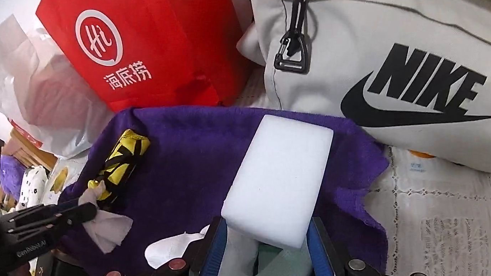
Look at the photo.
If you stuck a marker halfway between the grey Nike pouch and the white foam sponge, which side of the marker would the white foam sponge be on, right or left?
left
Rejecting the object shown lower in the frame, which of the grey Nike pouch or the white foam sponge would be chosen?
the grey Nike pouch
Were the wrist camera rolled upside down about its lens axis, would the grey Nike pouch show up to the left or right of the white foam sponge?
left
